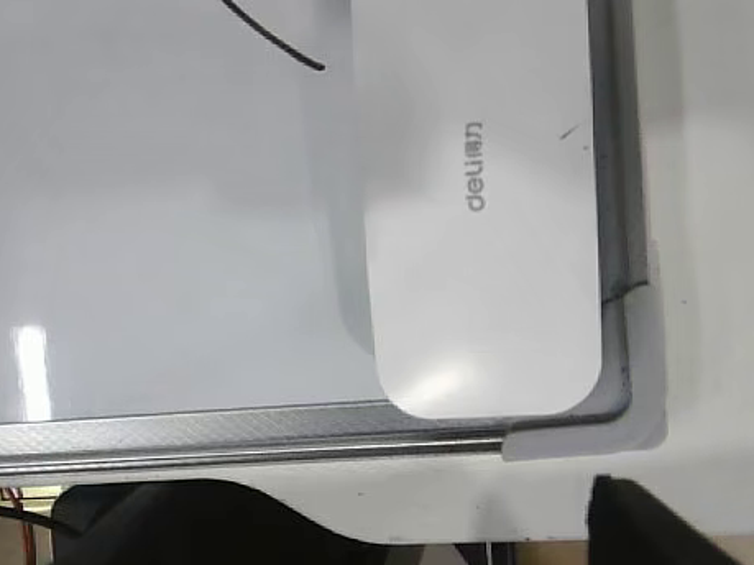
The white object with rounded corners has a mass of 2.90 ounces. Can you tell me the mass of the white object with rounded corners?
Its mass is 2.90 ounces.
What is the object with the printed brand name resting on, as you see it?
The framed glossy board
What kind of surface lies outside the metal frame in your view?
A plain white surface
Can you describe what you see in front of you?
I see a glossy white board with a silver metal frame and a pale plastic corner, lying on a white surface. A white rounded object marked "deli" rests near the board's corner, and a short black line is visible near the top. Dark parts, probably my gripper, show along the bottom edge.
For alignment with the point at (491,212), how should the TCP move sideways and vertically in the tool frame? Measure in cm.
right: 3.1, then up: 2.3
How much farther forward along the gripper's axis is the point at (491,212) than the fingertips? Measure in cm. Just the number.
10.3
